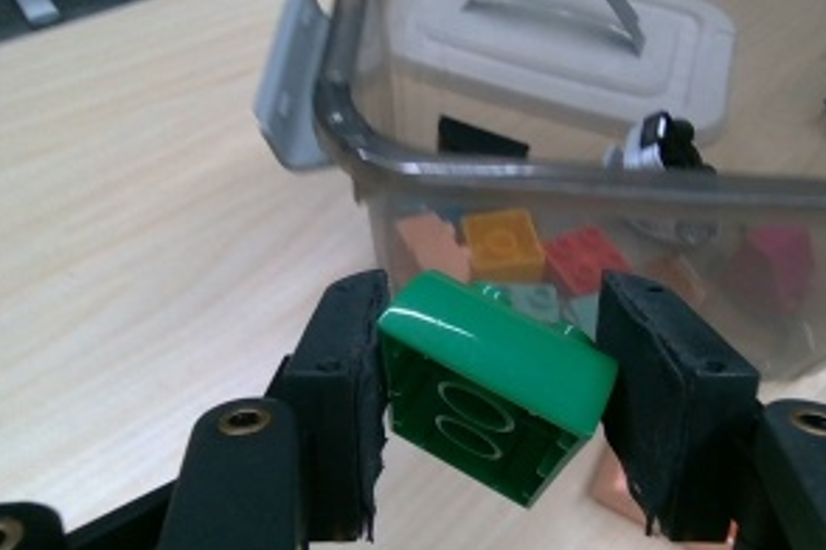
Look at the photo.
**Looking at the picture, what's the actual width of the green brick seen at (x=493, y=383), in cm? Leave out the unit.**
3.3

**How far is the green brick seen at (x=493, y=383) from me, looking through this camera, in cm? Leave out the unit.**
8.6

